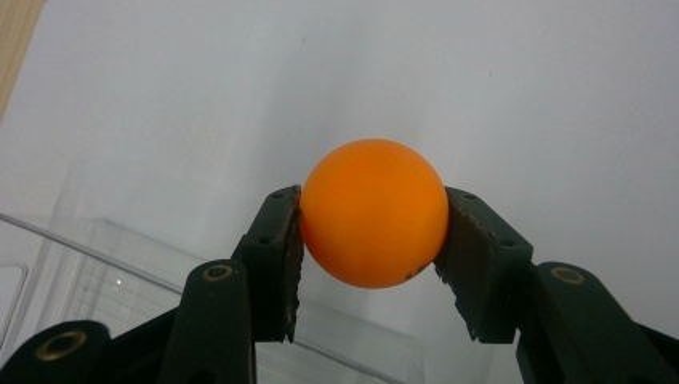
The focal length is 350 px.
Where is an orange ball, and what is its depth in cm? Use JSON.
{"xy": [373, 202], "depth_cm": 7.5}
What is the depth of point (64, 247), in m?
0.27
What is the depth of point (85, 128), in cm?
28.2
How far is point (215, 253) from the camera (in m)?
0.24
